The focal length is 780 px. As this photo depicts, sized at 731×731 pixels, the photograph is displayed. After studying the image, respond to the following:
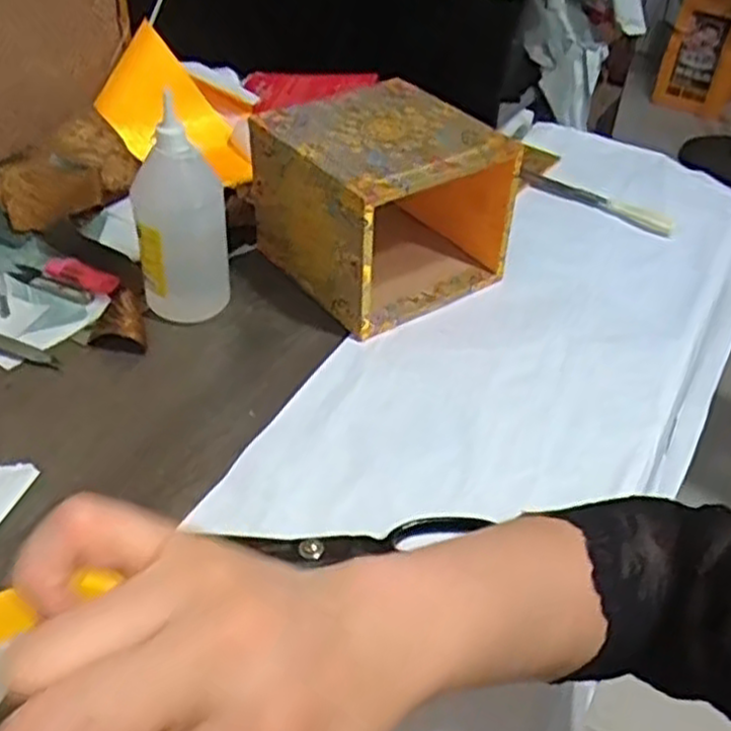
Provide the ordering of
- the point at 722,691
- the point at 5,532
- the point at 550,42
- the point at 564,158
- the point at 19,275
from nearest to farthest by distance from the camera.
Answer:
the point at 722,691 < the point at 5,532 < the point at 19,275 < the point at 564,158 < the point at 550,42

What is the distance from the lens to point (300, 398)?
2.006ft

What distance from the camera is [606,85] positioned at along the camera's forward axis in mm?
1900

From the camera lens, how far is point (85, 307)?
71.5 centimetres

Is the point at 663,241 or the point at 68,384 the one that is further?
the point at 663,241

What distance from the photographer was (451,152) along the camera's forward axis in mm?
671

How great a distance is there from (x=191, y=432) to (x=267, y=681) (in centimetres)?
45.2

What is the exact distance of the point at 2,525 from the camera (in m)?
0.539

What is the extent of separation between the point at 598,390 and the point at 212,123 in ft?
1.828

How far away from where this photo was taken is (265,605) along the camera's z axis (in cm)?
20.6

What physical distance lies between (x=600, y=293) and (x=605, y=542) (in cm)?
44.5

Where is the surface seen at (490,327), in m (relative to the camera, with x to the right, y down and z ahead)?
(0.114, -0.035, 0.715)

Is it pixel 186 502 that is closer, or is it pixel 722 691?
pixel 722 691

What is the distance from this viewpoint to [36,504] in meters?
0.552

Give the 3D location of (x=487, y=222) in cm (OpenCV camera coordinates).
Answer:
(11.9, -14.0, 76.5)

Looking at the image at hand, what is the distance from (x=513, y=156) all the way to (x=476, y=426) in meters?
0.242

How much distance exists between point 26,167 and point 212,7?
763mm

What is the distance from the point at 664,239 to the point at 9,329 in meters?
0.665

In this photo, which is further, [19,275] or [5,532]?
[19,275]

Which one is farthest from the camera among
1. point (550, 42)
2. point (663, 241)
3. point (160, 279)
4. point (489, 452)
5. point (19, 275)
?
point (550, 42)

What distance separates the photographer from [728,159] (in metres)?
2.265

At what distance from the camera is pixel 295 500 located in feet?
1.811

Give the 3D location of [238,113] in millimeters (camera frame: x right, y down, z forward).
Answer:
(-155, -307, 955)
